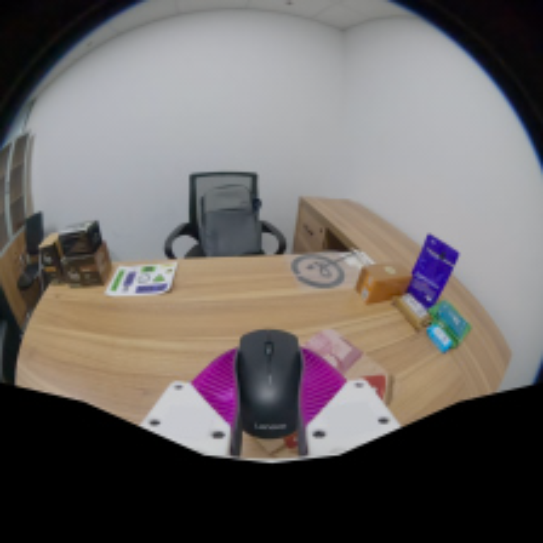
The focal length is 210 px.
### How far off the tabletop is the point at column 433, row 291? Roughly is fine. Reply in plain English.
Its height is 6 cm.

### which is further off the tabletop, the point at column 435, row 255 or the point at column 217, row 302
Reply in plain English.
It's the point at column 435, row 255.

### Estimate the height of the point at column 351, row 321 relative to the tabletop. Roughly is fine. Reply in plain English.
Its height is 0 cm.

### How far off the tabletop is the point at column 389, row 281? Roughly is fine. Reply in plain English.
Its height is 7 cm.

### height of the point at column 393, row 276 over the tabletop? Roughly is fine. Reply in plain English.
It's 8 cm up.

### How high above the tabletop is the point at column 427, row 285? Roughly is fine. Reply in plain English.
Its height is 6 cm.

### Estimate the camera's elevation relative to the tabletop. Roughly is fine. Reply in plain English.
The camera is at 33 cm.

